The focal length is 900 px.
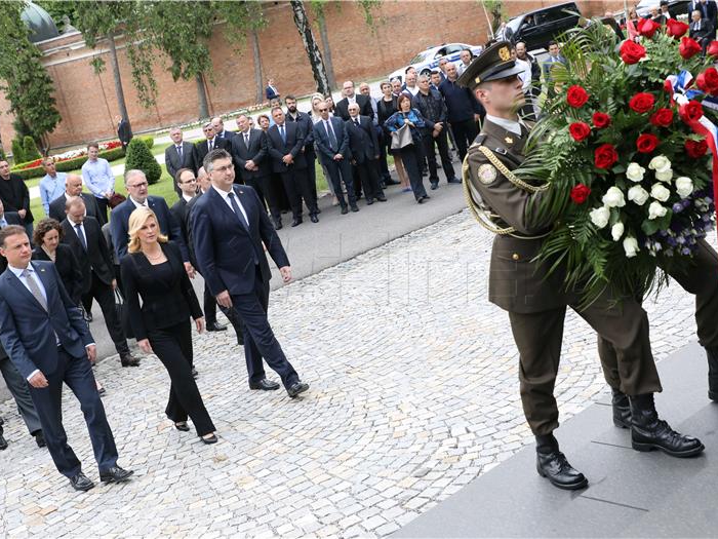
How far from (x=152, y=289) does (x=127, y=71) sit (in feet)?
165

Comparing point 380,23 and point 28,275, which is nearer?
point 28,275

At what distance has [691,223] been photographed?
4.50m

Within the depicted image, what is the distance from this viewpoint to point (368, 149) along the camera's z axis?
16.0 metres

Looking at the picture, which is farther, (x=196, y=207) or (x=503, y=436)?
(x=196, y=207)

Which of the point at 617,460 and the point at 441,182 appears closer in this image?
the point at 617,460

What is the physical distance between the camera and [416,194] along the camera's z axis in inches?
605

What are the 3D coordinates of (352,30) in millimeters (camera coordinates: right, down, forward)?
(-371, -13328, 49970)

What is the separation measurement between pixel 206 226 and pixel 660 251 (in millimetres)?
4394

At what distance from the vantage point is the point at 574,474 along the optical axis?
4.80m

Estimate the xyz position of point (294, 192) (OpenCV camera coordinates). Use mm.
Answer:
(-1148, -1378, 16050)

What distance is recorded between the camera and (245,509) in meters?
5.73

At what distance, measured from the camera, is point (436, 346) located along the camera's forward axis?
312 inches

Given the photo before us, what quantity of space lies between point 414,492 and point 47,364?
3213 millimetres

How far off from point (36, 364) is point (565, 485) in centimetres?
417

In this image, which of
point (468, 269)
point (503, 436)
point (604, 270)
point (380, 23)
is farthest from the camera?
point (380, 23)

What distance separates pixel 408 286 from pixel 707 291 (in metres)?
5.48

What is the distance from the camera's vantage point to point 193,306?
760 cm

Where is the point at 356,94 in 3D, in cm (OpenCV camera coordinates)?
(-5, -339, 1741)

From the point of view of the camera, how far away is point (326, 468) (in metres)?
6.04

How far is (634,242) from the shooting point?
429 centimetres

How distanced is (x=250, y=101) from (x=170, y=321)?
4652 centimetres

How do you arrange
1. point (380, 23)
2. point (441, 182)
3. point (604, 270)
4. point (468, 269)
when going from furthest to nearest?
point (380, 23)
point (441, 182)
point (468, 269)
point (604, 270)
